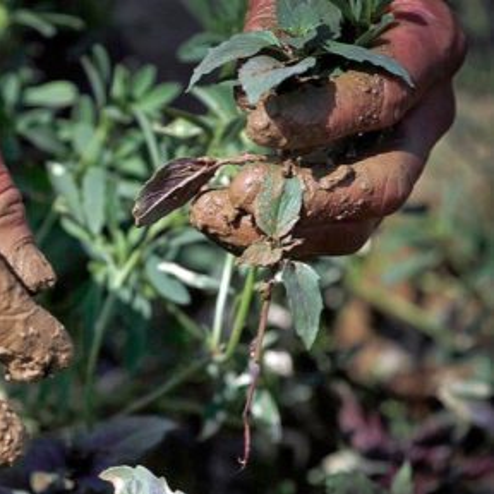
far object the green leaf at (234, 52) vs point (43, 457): point (43, 457)
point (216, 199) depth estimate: 74.6 centimetres
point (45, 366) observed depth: 72.6 centimetres
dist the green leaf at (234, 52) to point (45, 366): 12.9 centimetres
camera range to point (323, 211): 74.2 centimetres
